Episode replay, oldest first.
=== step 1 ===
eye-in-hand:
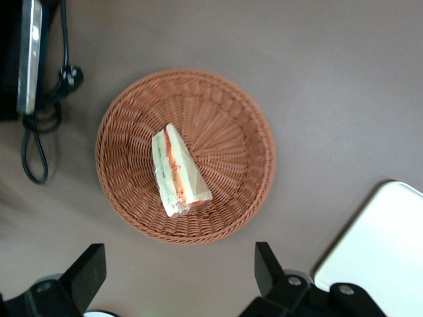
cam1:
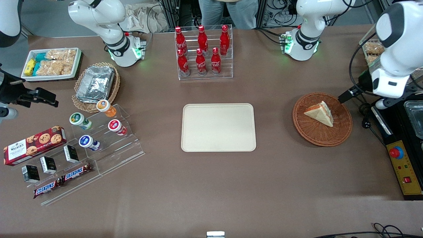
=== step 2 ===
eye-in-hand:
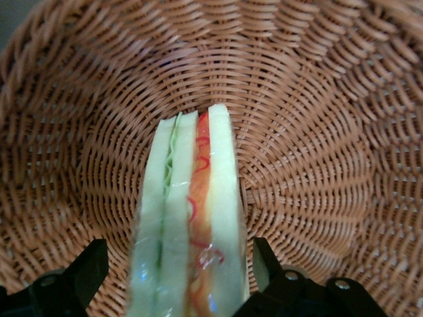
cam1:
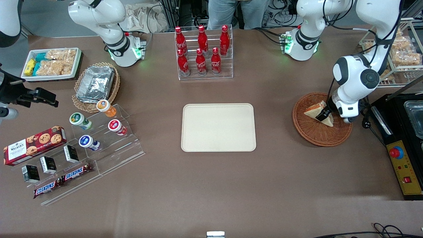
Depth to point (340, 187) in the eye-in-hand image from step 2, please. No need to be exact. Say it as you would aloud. eighteen centimetres
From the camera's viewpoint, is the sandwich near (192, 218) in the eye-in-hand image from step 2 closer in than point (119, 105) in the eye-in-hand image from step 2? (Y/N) Y
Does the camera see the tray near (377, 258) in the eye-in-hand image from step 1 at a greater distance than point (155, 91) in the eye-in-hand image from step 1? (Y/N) Y
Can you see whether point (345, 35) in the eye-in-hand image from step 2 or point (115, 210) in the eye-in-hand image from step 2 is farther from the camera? point (115, 210) in the eye-in-hand image from step 2
